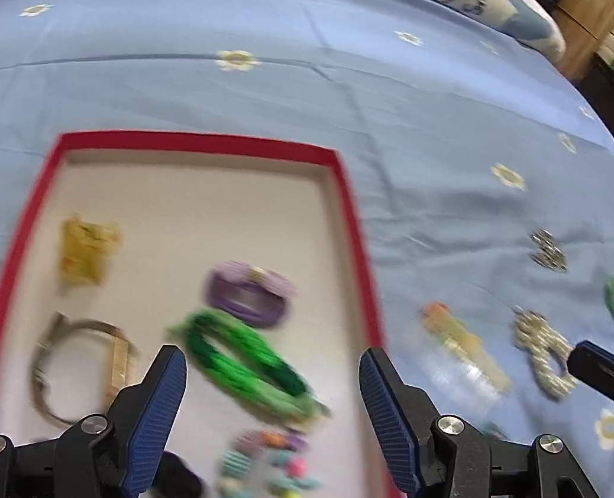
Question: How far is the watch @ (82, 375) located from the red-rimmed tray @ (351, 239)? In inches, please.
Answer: I'd say 7.2in.

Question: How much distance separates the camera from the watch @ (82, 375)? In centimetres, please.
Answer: About 15.9cm from the camera.

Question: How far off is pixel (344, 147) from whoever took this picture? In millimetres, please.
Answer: It's roughly 313mm from the lens.

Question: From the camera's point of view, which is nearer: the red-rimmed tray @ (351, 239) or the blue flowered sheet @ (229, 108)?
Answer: Pretty sure it's the red-rimmed tray.

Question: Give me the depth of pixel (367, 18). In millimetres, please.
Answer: It's about 526mm away.

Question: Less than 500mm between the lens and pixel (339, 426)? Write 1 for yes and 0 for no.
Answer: 1

